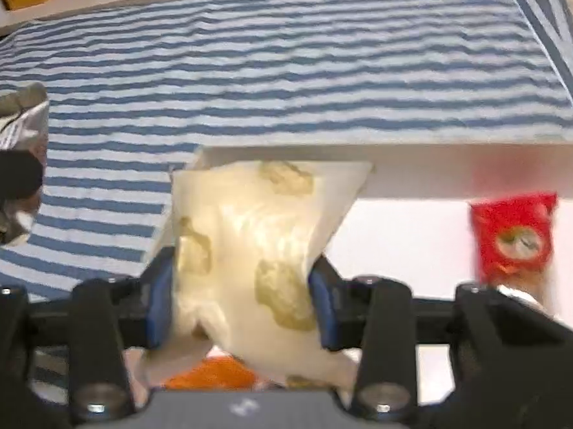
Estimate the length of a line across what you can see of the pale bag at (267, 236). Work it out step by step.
True size: about 5.9 cm
Edge pixels: (257, 371), (273, 160)
Apparent size = sqrt((273 - 257)^2 + (371 - 160)^2) = 212 px
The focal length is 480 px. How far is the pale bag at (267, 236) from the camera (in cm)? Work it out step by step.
Depth = focal length * true size / apparent size = 480 * 5.9 / 212 = 13.4 cm
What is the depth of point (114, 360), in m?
0.066
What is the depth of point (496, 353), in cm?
6.3
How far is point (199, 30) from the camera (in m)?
0.524
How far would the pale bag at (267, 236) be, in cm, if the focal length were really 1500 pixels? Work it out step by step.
Depth = focal length * true size / apparent size = 1500 * 5.9 / 212 = 41.7 cm
